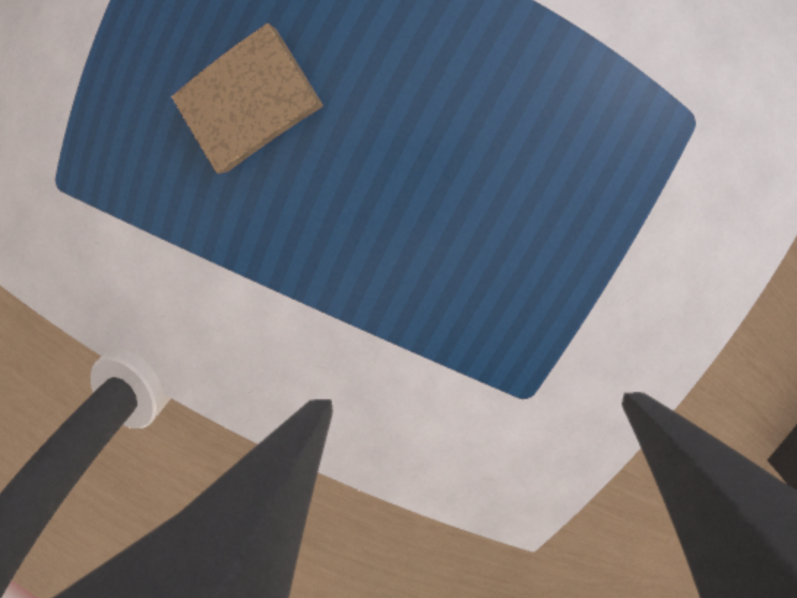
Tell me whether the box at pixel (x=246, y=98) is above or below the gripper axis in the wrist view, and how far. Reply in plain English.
Approximately 10.3 centimetres up.
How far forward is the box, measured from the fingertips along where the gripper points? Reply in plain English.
23.3 centimetres from the fingertips.
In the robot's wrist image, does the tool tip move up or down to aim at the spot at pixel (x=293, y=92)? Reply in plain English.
Move up in the image.
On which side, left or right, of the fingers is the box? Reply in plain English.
Looks like left.
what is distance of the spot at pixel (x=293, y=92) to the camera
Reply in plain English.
The depth is 27.5 centimetres.
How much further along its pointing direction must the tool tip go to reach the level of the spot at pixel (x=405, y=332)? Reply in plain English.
Something like 26.4 centimetres.
